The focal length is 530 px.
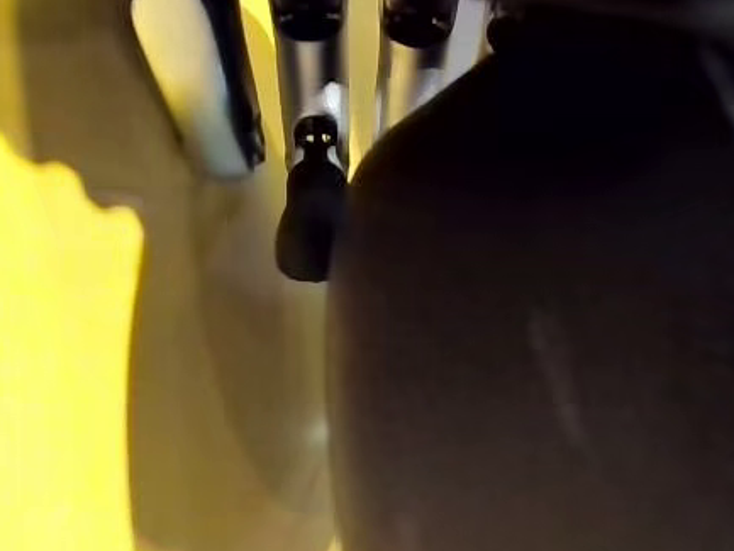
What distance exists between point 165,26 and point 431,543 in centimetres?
9.4

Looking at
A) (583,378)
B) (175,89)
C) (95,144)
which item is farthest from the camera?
(95,144)

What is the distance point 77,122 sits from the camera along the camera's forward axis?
0.425ft

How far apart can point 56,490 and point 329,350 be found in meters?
0.067

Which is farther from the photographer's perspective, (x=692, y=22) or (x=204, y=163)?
(x=204, y=163)

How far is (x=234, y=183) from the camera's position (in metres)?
0.135

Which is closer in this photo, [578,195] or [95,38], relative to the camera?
[578,195]

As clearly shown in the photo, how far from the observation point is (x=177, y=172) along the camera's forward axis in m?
0.133

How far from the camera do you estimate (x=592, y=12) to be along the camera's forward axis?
0.069 m

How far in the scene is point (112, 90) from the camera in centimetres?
13.4

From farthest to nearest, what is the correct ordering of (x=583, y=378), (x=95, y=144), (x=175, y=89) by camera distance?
(x=95, y=144), (x=175, y=89), (x=583, y=378)

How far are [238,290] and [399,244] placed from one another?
2.78 inches

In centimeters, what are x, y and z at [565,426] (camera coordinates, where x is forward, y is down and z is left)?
(6.3, 1.8, -2.3)

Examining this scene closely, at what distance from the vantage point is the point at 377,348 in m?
0.075

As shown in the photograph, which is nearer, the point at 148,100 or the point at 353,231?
the point at 353,231

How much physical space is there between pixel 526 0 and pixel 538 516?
66 millimetres

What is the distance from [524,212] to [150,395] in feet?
0.320

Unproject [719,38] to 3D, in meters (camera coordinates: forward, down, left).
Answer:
(0.064, -0.027, -0.040)

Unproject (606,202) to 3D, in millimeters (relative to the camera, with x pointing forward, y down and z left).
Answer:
(64, -8, -28)

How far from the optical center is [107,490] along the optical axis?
0.361 ft

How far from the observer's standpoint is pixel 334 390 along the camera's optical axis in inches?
3.52

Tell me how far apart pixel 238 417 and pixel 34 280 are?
5.6cm

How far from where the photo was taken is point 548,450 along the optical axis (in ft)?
0.208
